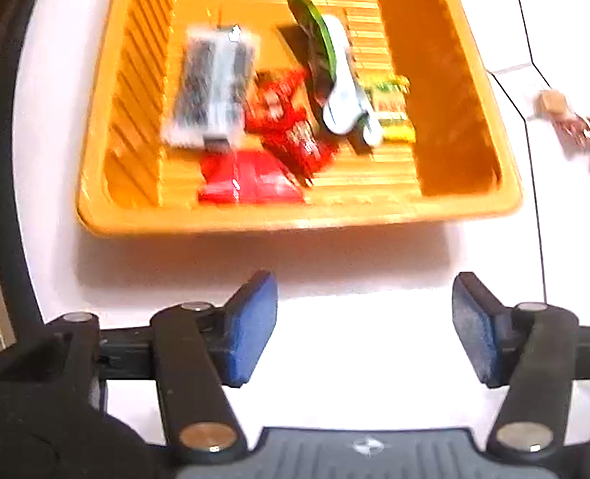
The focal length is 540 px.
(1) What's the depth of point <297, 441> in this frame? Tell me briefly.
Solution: 6.3 cm from the camera.
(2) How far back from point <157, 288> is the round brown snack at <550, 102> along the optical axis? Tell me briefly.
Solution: 6.7 cm more distance.
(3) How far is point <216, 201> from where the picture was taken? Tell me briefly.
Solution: Roughly 25.8 cm from the viewpoint.
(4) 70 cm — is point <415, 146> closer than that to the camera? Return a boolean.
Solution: true
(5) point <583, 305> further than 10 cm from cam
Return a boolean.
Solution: true
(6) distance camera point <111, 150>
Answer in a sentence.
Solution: That's 24.5 cm.
